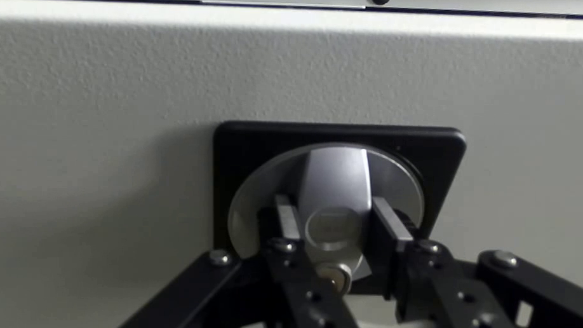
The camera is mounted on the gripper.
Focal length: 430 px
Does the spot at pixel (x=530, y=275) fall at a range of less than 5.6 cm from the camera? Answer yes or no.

no

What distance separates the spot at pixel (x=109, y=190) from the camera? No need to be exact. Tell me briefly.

That's 17 cm.

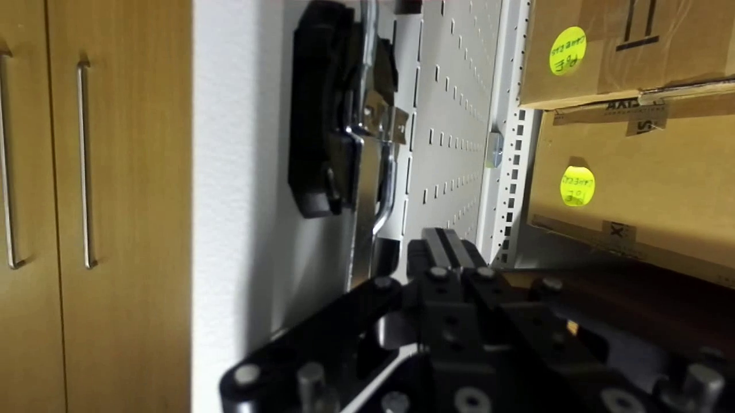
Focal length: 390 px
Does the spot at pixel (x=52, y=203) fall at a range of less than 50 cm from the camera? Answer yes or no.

no

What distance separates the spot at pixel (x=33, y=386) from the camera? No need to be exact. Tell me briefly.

That's 136 cm.

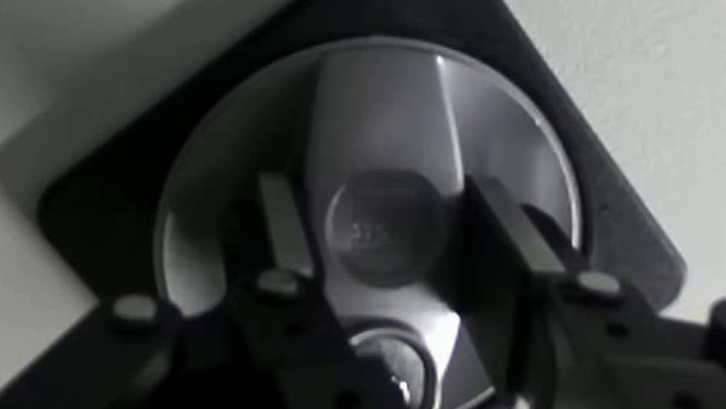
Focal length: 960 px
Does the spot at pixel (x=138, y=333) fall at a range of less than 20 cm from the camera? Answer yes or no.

yes

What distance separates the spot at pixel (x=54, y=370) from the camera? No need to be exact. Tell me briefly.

That's 11 cm.

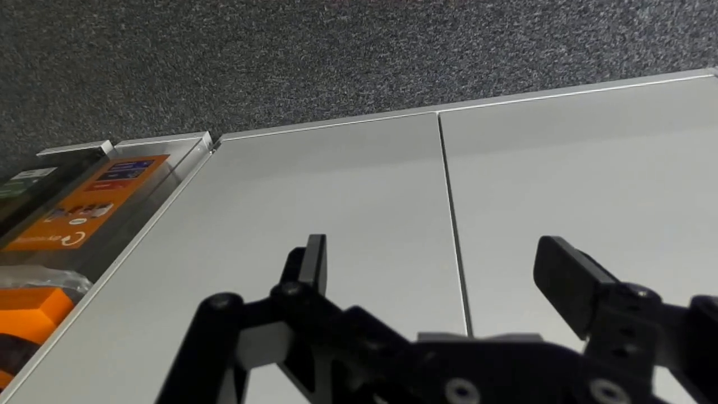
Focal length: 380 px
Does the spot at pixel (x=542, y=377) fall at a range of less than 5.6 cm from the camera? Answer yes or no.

no

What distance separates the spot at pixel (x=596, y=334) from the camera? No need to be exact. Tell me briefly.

That's 9 cm.

